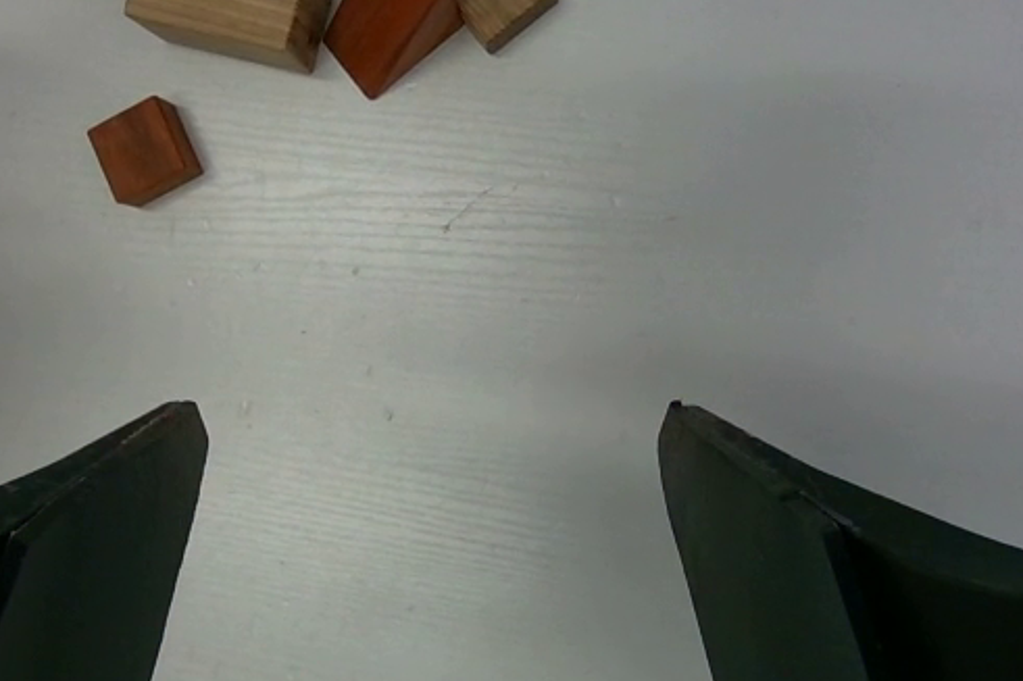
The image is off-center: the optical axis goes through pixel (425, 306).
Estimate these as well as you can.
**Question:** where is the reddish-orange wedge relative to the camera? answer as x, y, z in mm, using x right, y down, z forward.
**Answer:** (-12, -95, 263)

